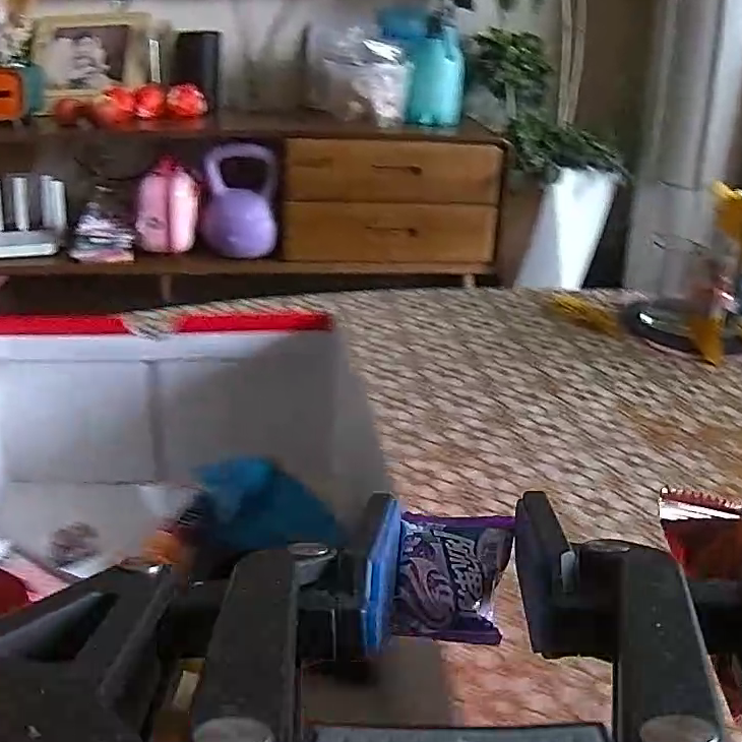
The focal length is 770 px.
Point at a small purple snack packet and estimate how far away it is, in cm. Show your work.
Pixel: (451, 575)
Edge pixels: (445, 640), (458, 517)
Apparent size = √((458 − 445)² + (640 − 517)²) = 124 px
True size ≈ 2.3 cm
Distance = focal length × true size / apparent size = 770 × 2.3 / 124 = 14.3 cm
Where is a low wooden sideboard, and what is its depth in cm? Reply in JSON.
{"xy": [388, 235], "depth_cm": 172.1}
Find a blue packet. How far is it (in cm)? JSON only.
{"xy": [261, 491], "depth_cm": 30.0}
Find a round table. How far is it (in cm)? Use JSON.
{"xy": [567, 407], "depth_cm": 54.7}
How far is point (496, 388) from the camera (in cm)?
56.5
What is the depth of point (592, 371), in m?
0.604
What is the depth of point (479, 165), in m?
1.698
